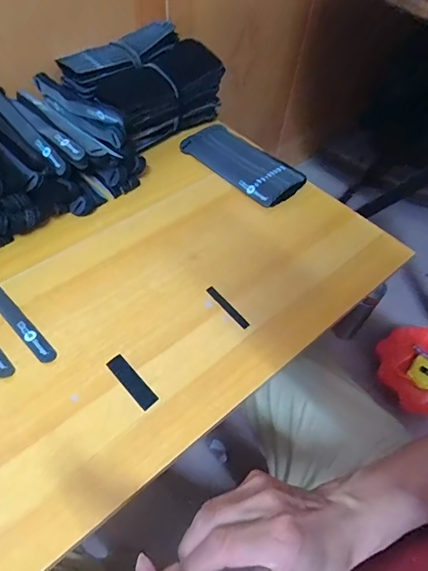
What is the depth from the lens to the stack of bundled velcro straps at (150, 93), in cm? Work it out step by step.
Edge pixels: (84, 96), (209, 48)
Physical size across the view ~ 22.8 cm
Size in the image = sqrt((209 - 84)**2 + (96 - 48)**2) = 134 px
Focal length ~ 400 px
Depth = focal length * physical size / size in the image = 400 * 22.8 / 134 = 68.1 cm
